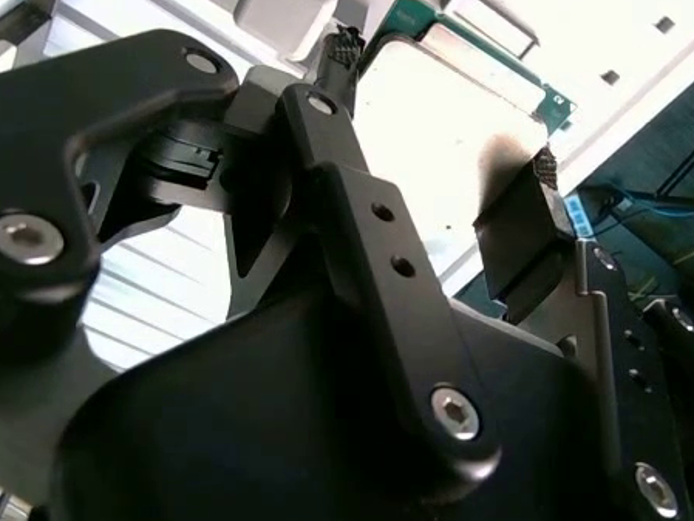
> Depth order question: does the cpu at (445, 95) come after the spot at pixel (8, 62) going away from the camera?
no
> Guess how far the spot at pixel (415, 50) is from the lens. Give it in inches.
The depth is 5.3 in.
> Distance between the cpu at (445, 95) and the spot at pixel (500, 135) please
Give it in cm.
Roughly 1.8 cm.
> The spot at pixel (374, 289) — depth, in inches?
Somewhere near 3.1 in.
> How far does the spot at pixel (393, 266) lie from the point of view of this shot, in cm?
Around 8.7 cm.
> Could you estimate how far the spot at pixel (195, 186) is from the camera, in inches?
Close to 4.5 in.
